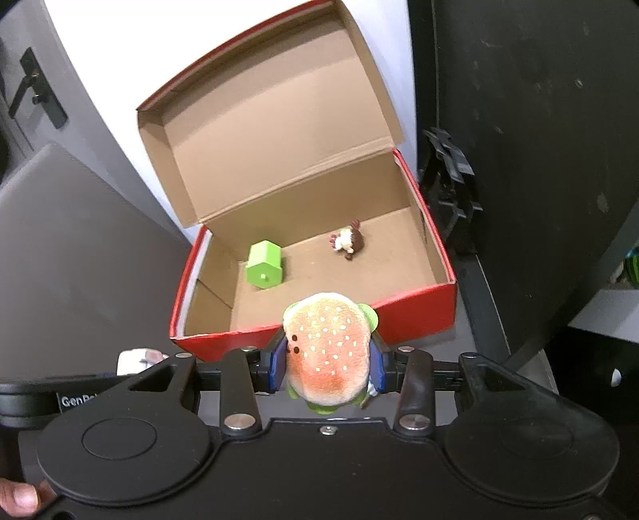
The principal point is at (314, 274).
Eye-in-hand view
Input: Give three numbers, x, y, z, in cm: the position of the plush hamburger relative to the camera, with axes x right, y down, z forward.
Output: (-0.1, 3.5, 12.2)
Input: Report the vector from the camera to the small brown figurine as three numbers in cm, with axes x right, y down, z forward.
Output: (2.4, -2.8, 40.7)
